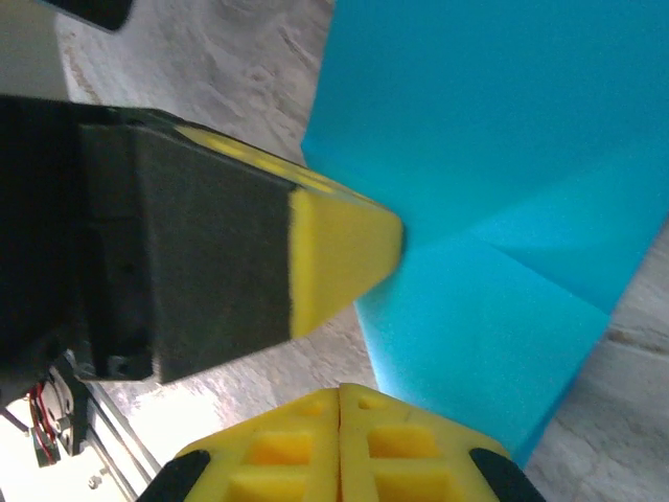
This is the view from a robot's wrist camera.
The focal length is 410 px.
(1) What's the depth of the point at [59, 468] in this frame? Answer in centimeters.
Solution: 37.2 cm
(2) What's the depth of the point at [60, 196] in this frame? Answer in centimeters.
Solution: 8.5 cm
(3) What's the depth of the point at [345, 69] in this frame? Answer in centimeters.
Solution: 12.3 cm
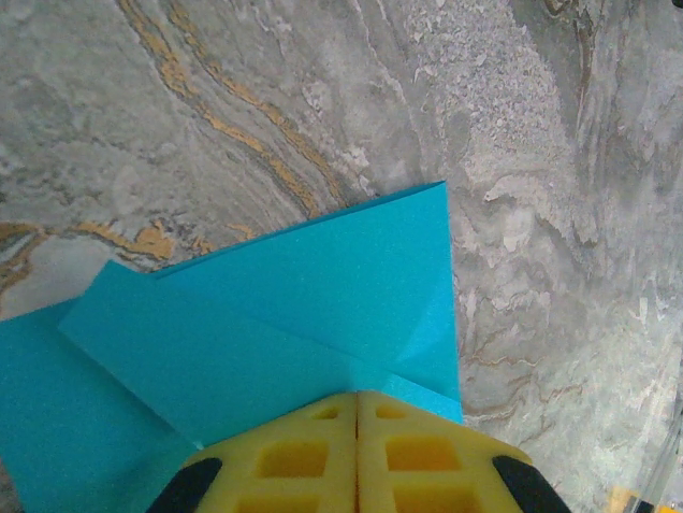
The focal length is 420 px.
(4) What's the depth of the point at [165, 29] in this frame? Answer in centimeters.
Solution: 6.1 cm
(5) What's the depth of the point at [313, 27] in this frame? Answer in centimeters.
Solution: 7.8 cm
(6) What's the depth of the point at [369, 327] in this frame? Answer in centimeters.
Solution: 9.4 cm
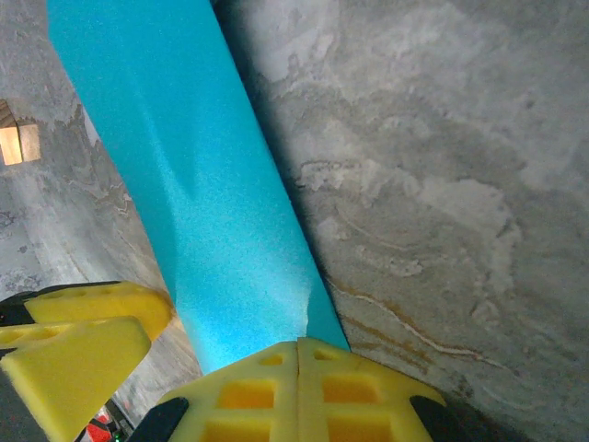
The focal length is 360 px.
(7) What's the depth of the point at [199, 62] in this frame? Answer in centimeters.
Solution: 8.1 cm
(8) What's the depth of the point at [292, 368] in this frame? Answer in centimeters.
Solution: 7.5 cm
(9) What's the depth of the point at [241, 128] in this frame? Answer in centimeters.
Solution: 7.8 cm
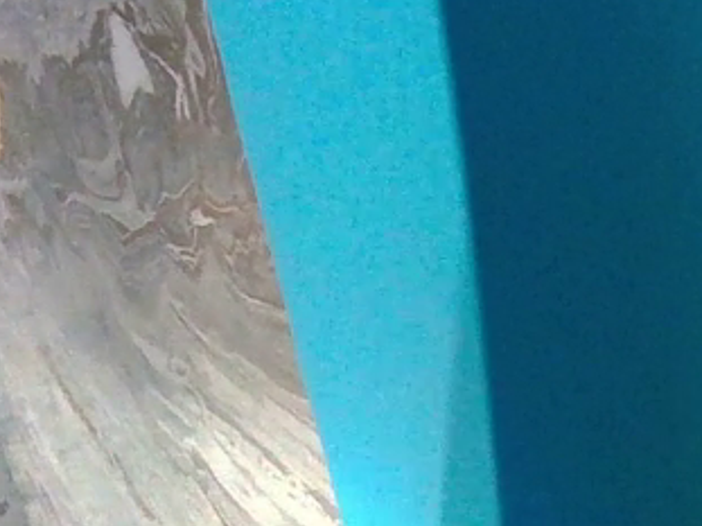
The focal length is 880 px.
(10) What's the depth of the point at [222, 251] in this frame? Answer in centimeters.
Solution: 17.1 cm
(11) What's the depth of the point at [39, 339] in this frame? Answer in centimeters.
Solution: 38.3 cm
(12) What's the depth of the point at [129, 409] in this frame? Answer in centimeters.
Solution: 27.8 cm
